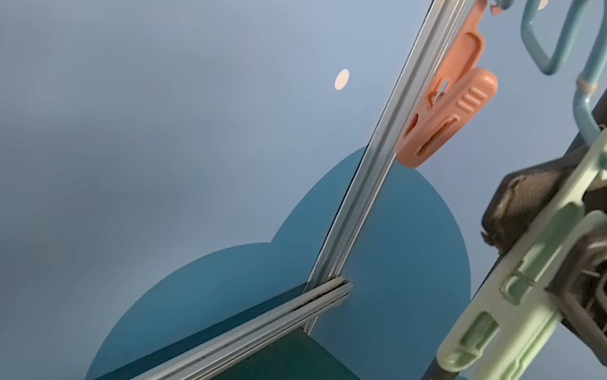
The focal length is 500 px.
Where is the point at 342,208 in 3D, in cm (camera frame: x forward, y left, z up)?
(82.0, -6.9, -3.3)

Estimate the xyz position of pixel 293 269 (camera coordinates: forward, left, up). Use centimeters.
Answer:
(80.0, 1.1, -12.3)

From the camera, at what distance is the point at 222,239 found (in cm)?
59.5

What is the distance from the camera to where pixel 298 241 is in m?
0.76

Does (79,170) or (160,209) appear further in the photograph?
(160,209)

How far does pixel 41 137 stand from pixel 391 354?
0.62 meters

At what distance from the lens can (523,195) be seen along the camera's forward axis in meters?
0.13

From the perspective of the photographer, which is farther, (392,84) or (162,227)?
(392,84)

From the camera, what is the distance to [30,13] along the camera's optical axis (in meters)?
0.31

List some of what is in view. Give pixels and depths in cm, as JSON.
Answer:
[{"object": "green peg", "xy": [511, 298], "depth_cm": 12.6}]

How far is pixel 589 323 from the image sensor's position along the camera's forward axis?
118mm

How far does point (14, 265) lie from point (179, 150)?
0.14 meters

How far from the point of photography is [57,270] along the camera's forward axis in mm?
424

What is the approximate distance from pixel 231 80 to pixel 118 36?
4.76 inches

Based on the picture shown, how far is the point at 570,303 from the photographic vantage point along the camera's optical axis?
113 mm

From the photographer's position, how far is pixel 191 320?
63.5cm

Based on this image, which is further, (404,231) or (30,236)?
(404,231)

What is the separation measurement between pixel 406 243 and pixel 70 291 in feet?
1.60
